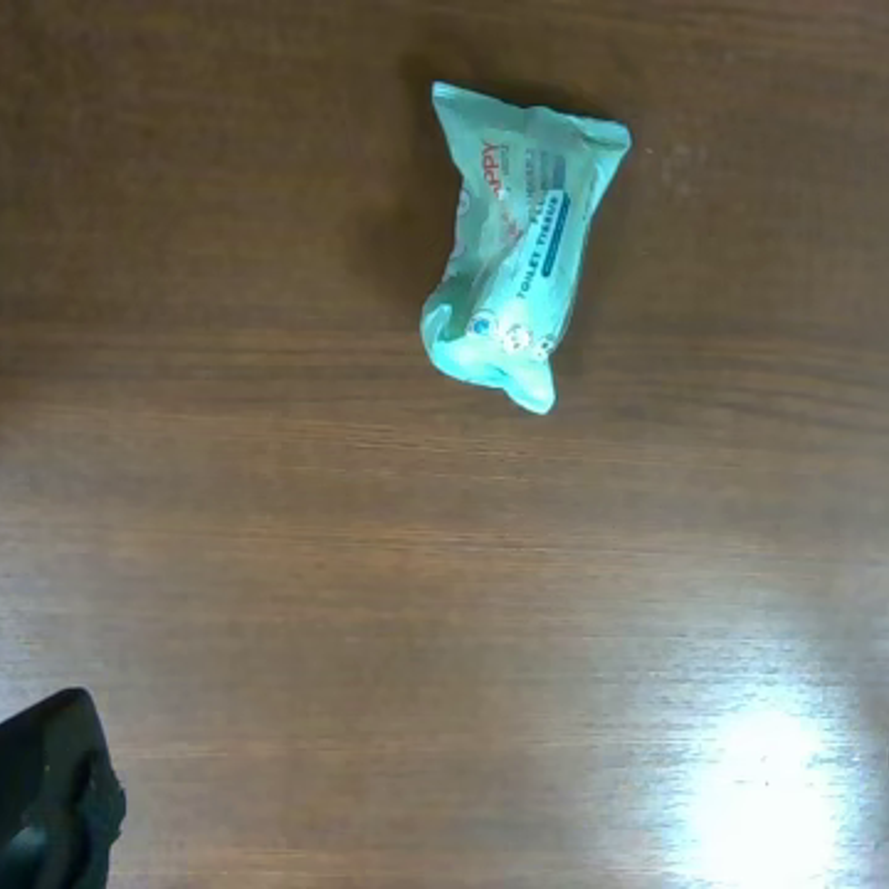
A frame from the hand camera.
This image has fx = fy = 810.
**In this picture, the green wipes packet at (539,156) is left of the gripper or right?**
right

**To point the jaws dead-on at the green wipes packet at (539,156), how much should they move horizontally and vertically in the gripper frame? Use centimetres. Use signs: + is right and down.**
[1.3, -3.6]

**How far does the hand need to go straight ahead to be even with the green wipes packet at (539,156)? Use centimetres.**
26.0

